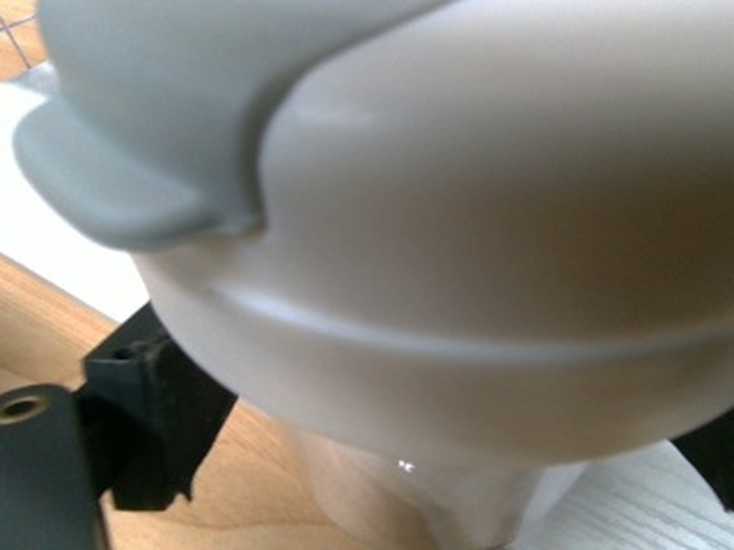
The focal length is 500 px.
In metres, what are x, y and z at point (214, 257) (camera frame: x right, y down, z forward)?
(-0.014, -0.002, 0.048)

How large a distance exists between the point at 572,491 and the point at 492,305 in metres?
0.103

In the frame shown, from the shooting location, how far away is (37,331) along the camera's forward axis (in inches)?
7.30

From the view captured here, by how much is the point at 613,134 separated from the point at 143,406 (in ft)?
0.222

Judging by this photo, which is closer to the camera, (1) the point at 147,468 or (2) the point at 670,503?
(1) the point at 147,468

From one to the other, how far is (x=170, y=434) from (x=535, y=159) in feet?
0.210

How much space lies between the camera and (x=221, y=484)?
0.474 ft

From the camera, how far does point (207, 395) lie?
84 millimetres

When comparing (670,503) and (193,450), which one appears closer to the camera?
(193,450)

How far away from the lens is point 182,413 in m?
0.076

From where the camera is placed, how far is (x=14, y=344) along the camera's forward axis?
18.2cm

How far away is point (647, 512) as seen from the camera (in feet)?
0.383

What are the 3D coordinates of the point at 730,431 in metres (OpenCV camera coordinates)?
(0.053, 0.023, 0.070)

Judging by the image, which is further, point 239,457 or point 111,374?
point 239,457

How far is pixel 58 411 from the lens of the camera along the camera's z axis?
6.4 cm

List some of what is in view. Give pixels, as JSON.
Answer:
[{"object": "lidded grey cup", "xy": [503, 230]}]

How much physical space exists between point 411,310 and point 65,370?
17.0 centimetres

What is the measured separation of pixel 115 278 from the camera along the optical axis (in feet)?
0.580
